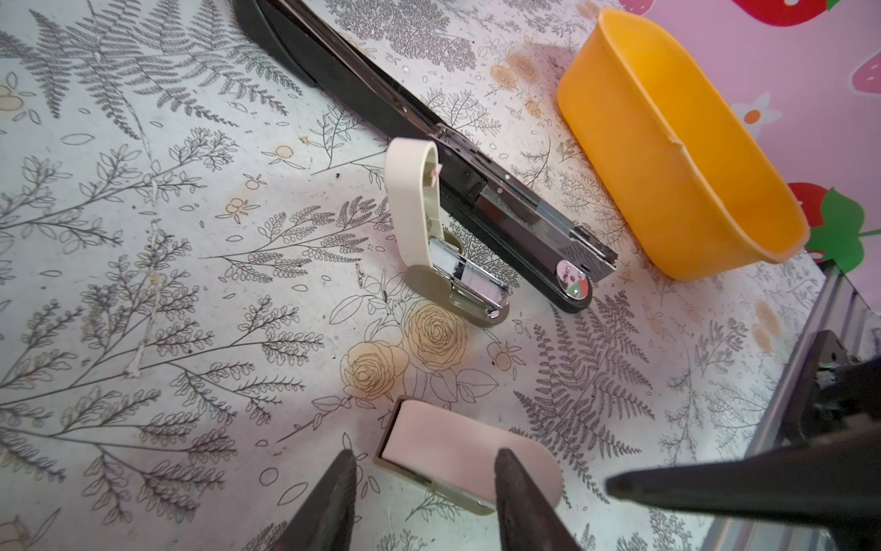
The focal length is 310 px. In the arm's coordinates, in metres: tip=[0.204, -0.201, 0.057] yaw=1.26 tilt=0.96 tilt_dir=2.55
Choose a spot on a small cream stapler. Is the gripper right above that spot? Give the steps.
Small cream stapler: pixel (419, 205)
Where the gripper would land: (401, 463)
Gap right in the image ≈ -0.006 m, ignoring height (the point only appears right of the landing spot because of the viewpoint)
Gap up in the image ≈ 0.085 m
Image right, in the arm's axes = (cos(yaw), sin(yaw)) = (cos(1.26), sin(1.26)) = (0.306, 0.952)
Image up, in the arm's axes = (-sin(yaw), cos(yaw)) = (-0.952, 0.306)
Move = gap right × image right + gap up × image up = -0.006 × (0.306, 0.952) + 0.085 × (-0.952, 0.306) = (-0.083, 0.020) m
Goal = tip + move = (0.204, -0.201) + (-0.083, 0.020) = (0.121, -0.181) m
Distance to move = √((-0.083)² + 0.020²) = 0.085 m
Lined up (within 0.02 m)? 0.085 ≥ 0.02, so no
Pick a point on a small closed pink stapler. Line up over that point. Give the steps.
Small closed pink stapler: pixel (443, 453)
Where the gripper would land: (401, 463)
Gap right in the image ≈ 0.014 m
Gap up in the image ≈ 0.003 m
Image right, in the arm's axes = (cos(yaw), sin(yaw)) = (cos(1.26), sin(1.26)) = (0.306, 0.952)
Image up, in the arm's axes = (-sin(yaw), cos(yaw)) = (-0.952, 0.306)
Move = gap right × image right + gap up × image up = 0.014 × (0.306, 0.952) + 0.003 × (-0.952, 0.306) = (0.001, 0.014) m
Goal = tip + move = (0.204, -0.201) + (0.001, 0.014) = (0.205, -0.187) m
Distance to move = √(0.001² + 0.014²) = 0.014 m
Lined up before the move (within 0.02 m)? 0.014 < 0.02, so yes
